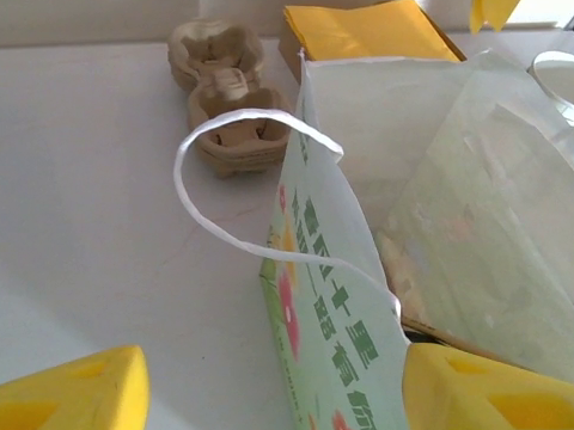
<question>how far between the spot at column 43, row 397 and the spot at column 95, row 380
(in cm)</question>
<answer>Around 0.8 cm.</answer>
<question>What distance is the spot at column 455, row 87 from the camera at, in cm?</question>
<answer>Around 29.2 cm.</answer>
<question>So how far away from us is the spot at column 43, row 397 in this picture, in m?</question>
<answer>Around 0.071 m.</answer>
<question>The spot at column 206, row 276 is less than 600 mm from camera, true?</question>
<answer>Yep.</answer>
